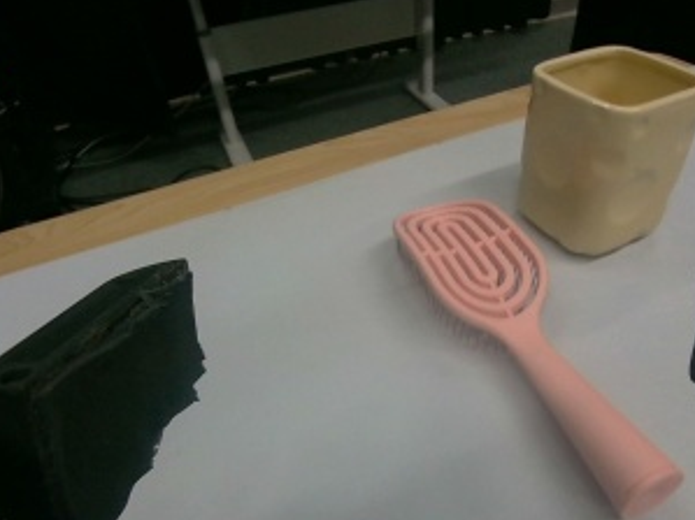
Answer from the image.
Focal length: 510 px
If the picture were gradually cropped from its left side, which of the pink vented hairbrush or the cup would survive longer?
[A] the pink vented hairbrush
[B] the cup
[B] the cup
Starting at the cup and applying the offset to the pink vented hairbrush twice, on which side of the pink vented hairbrush do you land, left or right?
[A] left
[B] right
[A] left
With scissors working up from the picture's bottom, which of the cup or the pink vented hairbrush do they reach first?
[A] the pink vented hairbrush
[B] the cup
[A] the pink vented hairbrush
